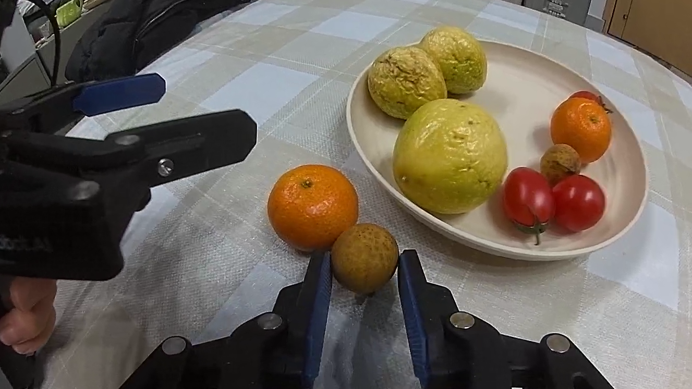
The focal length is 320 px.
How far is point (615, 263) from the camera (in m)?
0.145
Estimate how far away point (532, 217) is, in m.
0.146
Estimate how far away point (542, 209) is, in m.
0.145
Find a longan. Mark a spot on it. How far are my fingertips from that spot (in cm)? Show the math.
Where the fingertips would meet: at (365, 271), depth ≈ 12.9 cm
Longan: at (365, 258), depth ≈ 12.9 cm
Ahead = object depth - fingertip depth = 12.9 - 12.9 = 0.0 cm
Right of the fingertips ≈ 0.0 cm
Down from the fingertips ≈ -0.6 cm
Distance = √(ahead² + right² + down²) = √(0.0² + 0.0² + (-0.6)²) = 0.6 cm
